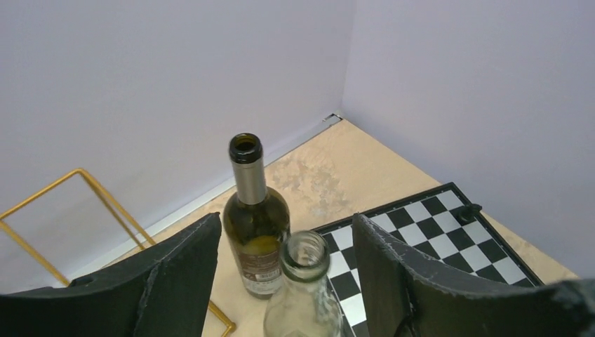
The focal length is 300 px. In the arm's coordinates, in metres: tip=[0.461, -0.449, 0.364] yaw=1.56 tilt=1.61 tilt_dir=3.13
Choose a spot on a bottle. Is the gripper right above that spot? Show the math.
Bottle: at (255, 212)
Spot straight below the gripper: (287, 259)
Error right in the picture ≈ -0.038 m
Error up in the picture ≈ 0.095 m
Picture right, in the arm's axes = (cos(yaw), sin(yaw)) = (cos(1.56), sin(1.56)) = (0.011, 1.000)
Picture up, in the arm's axes = (-sin(yaw), cos(yaw)) = (-1.000, 0.011)
Move = error right × picture right + error up × picture up = -0.038 × (0.011, 1.000) + 0.095 × (-1.000, 0.011) = (-0.095, -0.037) m
New position = tip + move = (0.461, -0.449) + (-0.095, -0.037) = (0.366, -0.486) m
Distance to move = √((-0.095)² + (-0.037)²) = 0.102 m
Lined up (within 0.02 m)? 0.102 ≥ 0.02, so no
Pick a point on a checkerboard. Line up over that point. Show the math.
Checkerboard: at (464, 243)
Spot straight below the gripper: (287, 259)
Error right in the picture ≈ 0.278 m
Error up in the picture ≈ 0.170 m
Picture right, in the arm's axes = (cos(yaw), sin(yaw)) = (cos(1.56), sin(1.56)) = (0.011, 1.000)
Picture up, in the arm's axes = (-sin(yaw), cos(yaw)) = (-1.000, 0.011)
Move = error right × picture right + error up × picture up = 0.278 × (0.011, 1.000) + 0.170 × (-1.000, 0.011) = (-0.167, 0.280) m
New position = tip + move = (0.461, -0.449) + (-0.167, 0.280) = (0.294, -0.169) m
Distance to move = √((-0.167)² + 0.280²) = 0.326 m
Lined up already (within 0.02 m)? 0.326 ≥ 0.02, so no
